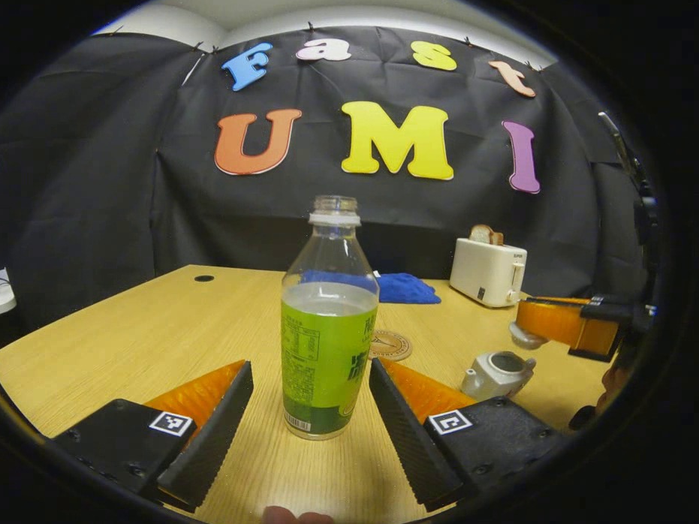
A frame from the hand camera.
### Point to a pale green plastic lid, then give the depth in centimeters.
not found

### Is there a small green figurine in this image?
nope

### Which is nearer to the camera, would you say: the spot at pixel x=304, y=325 or the desk at x=144, y=330?
spot at pixel x=304, y=325

